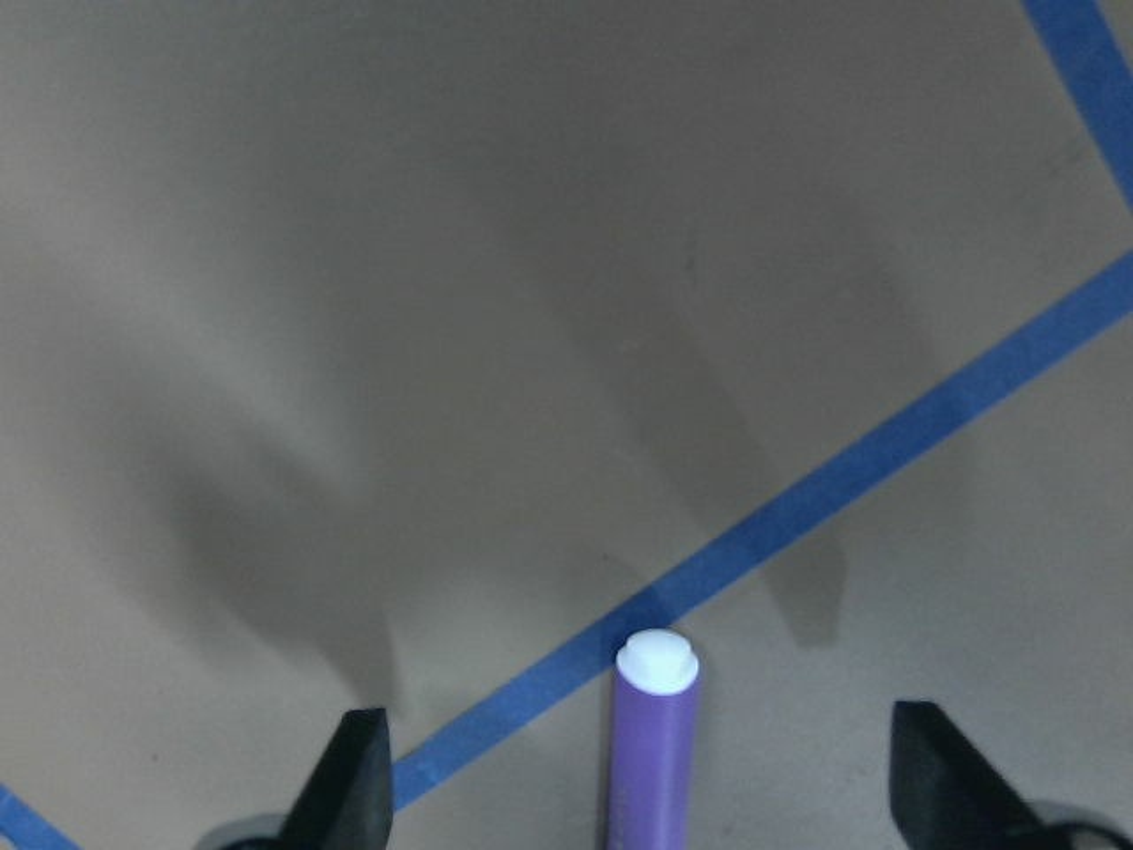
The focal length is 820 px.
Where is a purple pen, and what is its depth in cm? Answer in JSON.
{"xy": [659, 668], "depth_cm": 14.9}
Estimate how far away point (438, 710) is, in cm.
16.1
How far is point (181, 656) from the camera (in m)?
0.154
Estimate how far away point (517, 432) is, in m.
0.145
